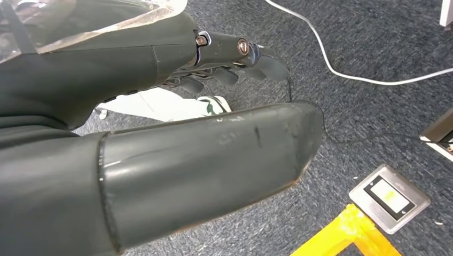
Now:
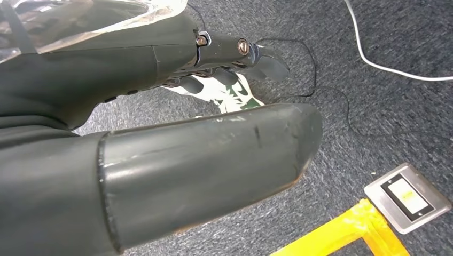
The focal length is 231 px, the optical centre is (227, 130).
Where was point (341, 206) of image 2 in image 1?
[329, 214]
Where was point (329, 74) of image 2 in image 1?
[302, 88]
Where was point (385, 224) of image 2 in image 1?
[373, 226]
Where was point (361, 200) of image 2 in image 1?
[347, 205]
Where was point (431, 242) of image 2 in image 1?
[418, 239]
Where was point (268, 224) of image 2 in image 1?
[262, 240]
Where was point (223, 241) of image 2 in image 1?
out of view
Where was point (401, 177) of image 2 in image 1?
[381, 179]
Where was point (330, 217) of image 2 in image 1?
[321, 226]
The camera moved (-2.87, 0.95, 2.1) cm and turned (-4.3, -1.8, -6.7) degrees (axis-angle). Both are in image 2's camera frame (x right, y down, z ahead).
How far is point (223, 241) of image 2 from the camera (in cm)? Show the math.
Match in image 1: out of view, so can't triangulate
Estimated depth: about 65.2 cm
